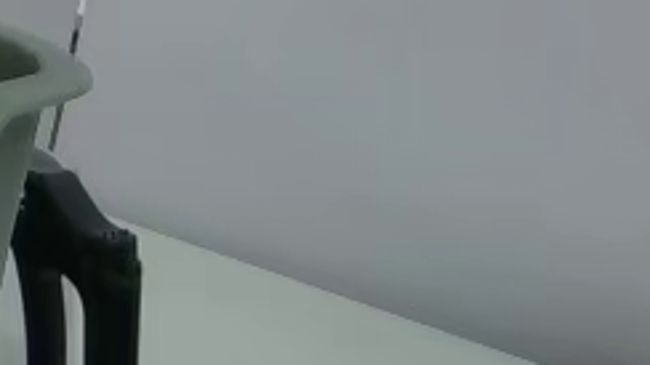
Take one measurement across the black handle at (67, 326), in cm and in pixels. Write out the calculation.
Real span: about 3.8 cm
Opposite edges: (27, 326), (137, 326)
Apparent span = 137 - 27 = 110 px
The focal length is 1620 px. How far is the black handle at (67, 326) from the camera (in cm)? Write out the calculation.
Distance = focal length * real span / apparent span = 1620 * 3.8 / 110 = 56.0 cm
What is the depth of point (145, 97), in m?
0.940
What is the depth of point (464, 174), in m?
0.897
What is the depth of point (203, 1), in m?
0.915
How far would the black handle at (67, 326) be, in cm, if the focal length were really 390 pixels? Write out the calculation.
Distance = focal length * real span / apparent span = 390 * 3.8 / 110 = 13.5 cm
